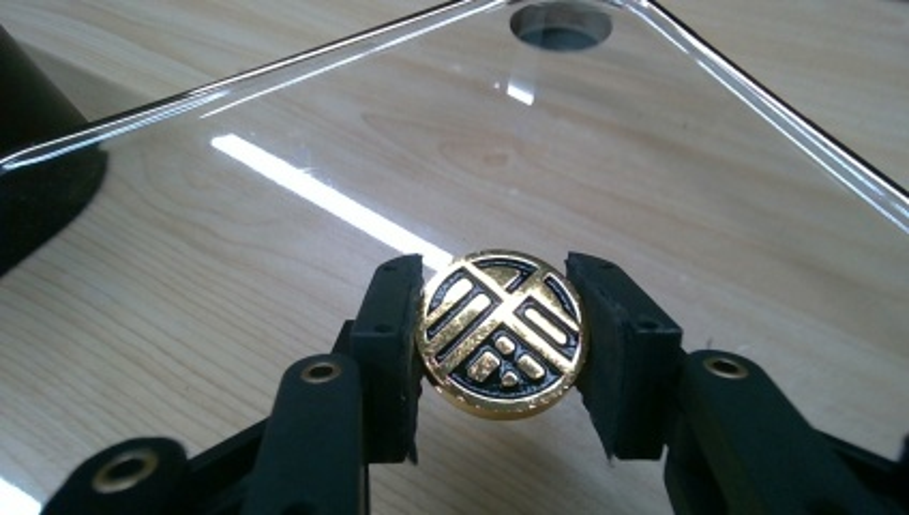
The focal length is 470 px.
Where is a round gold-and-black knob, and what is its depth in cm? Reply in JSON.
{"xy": [500, 331], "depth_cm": 8.5}
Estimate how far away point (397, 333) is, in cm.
7.2
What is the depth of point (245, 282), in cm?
15.6
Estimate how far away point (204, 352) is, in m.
0.143
